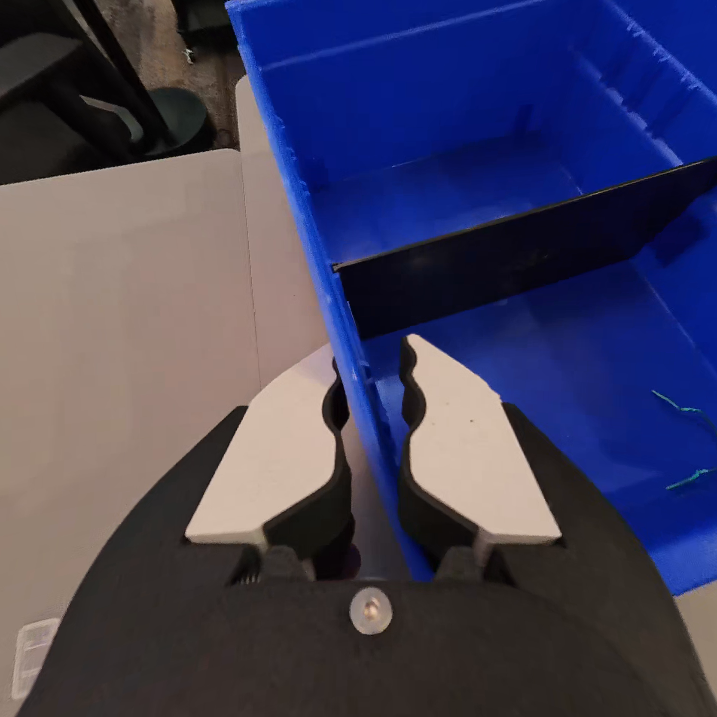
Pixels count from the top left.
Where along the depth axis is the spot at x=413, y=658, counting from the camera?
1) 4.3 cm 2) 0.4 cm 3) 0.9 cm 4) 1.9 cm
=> 1) 4.3 cm
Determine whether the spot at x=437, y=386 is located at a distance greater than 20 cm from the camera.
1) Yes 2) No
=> 2) No
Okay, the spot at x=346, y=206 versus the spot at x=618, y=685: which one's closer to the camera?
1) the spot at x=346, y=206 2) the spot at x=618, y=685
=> 2) the spot at x=618, y=685
